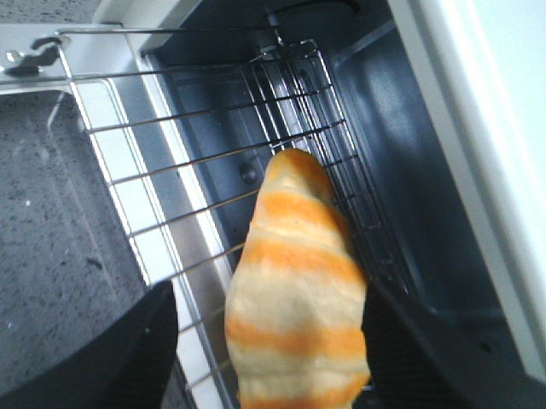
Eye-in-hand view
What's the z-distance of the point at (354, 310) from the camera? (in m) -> The depth is 0.177m.
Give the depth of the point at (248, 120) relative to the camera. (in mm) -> About 286mm.
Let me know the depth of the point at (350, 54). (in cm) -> Roughly 31.0cm from the viewpoint.
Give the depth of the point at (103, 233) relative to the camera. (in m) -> The camera is 0.236m from the point at (103, 233).
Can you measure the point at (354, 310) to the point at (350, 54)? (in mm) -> The distance is about 205mm.
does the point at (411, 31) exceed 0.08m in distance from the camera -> yes
